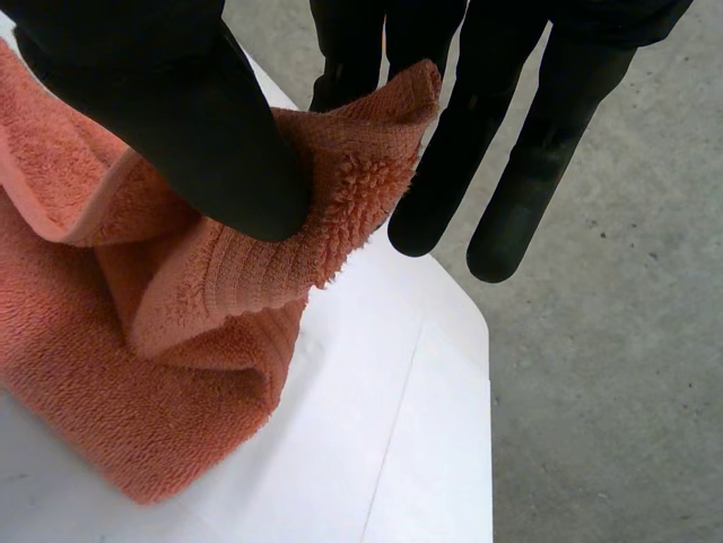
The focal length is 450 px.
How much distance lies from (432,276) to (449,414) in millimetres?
249

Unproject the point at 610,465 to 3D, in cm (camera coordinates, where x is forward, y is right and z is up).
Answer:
(77.5, 44.5, -34.8)

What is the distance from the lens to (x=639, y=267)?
63.5 centimetres

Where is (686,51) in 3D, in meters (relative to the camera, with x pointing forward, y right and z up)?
(0.527, 0.393, 0.258)

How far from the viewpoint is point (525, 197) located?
0.398 ft

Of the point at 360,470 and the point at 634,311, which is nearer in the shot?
the point at 360,470

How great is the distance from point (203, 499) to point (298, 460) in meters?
0.069

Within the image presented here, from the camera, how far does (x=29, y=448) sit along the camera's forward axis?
0.179m

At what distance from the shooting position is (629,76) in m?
0.552

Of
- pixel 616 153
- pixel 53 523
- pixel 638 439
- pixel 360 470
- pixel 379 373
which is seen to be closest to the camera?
pixel 53 523

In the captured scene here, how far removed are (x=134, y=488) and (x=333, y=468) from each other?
132 millimetres

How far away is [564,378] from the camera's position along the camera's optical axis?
0.736m

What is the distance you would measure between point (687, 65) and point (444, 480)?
556 millimetres

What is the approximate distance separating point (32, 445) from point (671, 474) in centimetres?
91.7

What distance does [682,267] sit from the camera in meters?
0.618

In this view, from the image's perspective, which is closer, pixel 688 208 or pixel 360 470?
pixel 360 470

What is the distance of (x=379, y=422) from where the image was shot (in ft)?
1.156

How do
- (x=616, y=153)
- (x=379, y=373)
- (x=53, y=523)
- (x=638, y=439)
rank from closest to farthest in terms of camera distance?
(x=53, y=523), (x=379, y=373), (x=616, y=153), (x=638, y=439)

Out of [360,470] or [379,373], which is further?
[379,373]

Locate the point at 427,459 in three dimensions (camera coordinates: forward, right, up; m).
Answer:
(0.368, 0.058, -0.159)

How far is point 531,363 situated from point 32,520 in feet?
2.331

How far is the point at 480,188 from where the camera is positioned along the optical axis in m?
0.652

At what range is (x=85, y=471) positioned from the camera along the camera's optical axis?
0.617ft
